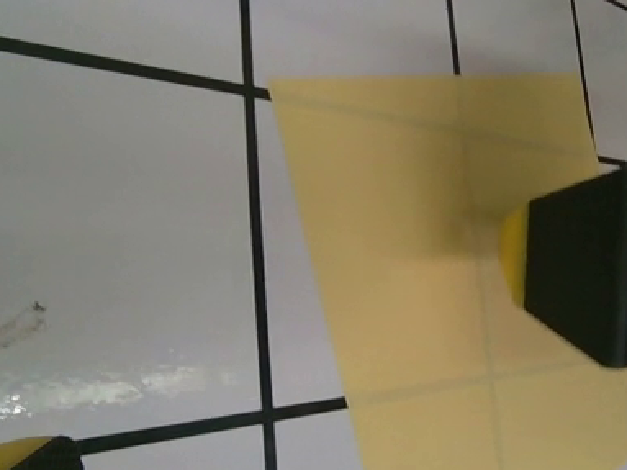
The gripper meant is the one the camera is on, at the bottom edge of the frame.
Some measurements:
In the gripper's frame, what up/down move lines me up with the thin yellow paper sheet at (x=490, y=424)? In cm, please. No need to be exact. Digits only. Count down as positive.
10

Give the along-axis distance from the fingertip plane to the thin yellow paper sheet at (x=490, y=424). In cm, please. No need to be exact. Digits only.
12

